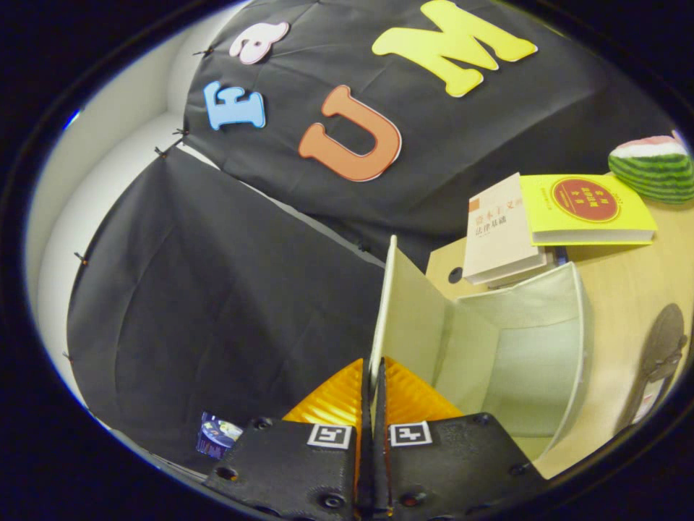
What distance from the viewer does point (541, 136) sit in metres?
0.364

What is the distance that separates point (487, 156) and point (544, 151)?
0.191 metres

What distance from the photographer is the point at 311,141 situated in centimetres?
74.2

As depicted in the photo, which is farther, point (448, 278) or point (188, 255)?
point (188, 255)

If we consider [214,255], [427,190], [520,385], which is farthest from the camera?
[214,255]

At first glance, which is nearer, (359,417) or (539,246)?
(359,417)

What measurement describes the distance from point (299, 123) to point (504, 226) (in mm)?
765

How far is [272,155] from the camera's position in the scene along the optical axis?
2.827 feet

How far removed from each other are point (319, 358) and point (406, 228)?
2.220 ft

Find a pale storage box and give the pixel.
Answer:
[578,340]

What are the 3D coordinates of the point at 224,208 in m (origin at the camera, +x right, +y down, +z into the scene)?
(-0.562, -0.271, 0.928)

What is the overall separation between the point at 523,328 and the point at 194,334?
98.5 centimetres

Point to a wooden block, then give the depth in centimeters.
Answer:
(444, 264), 73.5 centimeters

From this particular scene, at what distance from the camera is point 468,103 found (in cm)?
41.3

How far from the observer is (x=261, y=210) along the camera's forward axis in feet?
3.228

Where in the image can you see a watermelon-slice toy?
[656, 168]

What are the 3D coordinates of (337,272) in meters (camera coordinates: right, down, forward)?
(-0.042, 0.057, 0.983)

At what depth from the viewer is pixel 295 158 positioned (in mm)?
833

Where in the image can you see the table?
(630, 282)

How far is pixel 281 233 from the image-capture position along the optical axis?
0.973 m

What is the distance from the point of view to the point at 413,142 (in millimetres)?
602
